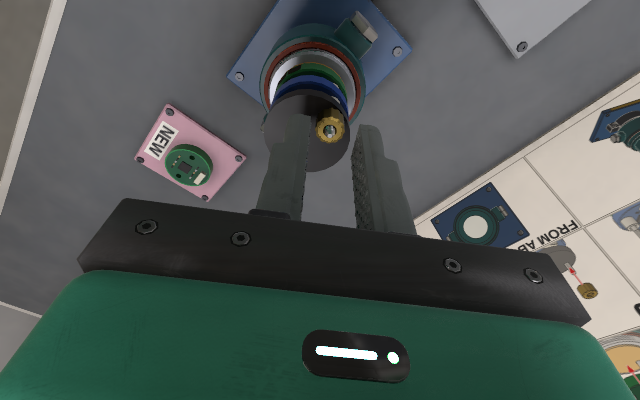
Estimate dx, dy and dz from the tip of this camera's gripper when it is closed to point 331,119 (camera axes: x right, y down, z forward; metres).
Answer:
(0.000, -0.010, 0.003)

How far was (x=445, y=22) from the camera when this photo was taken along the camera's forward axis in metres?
0.27

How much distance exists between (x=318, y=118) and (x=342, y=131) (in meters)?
0.01

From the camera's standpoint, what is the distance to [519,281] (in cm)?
7.6

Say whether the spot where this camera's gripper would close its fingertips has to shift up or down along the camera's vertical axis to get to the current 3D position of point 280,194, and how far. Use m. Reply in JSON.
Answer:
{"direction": "down", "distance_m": 0.030}

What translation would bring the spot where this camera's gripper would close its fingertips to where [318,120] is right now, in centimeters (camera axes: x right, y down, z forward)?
(-0.7, -1.0, 0.6)

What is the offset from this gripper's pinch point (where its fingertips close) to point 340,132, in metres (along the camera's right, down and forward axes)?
(0.005, -0.004, 0.007)

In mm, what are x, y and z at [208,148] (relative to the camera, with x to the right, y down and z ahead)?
(-122, -57, 351)

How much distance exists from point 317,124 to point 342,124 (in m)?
0.01

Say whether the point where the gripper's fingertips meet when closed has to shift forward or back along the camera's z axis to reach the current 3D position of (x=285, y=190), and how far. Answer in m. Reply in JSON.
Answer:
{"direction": "back", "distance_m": 0.054}

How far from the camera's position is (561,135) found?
1.049ft

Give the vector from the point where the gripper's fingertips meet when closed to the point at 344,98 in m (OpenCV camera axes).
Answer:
(0.009, -0.031, 0.036)

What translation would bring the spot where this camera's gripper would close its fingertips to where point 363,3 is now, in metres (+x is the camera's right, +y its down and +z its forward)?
(0.028, -0.124, 0.092)

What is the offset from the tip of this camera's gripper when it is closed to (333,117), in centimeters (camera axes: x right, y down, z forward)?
(0.1, -1.1, 0.3)

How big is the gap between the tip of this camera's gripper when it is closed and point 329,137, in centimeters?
0.4

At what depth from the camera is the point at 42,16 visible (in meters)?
1.05

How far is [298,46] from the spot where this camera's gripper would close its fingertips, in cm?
8.8

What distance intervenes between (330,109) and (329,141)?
0.055 feet

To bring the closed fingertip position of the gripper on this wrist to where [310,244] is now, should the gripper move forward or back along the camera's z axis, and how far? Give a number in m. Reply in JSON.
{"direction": "back", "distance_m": 0.087}

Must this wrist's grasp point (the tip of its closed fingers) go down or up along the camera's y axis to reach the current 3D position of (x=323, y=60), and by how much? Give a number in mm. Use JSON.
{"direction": "up", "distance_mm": 60}
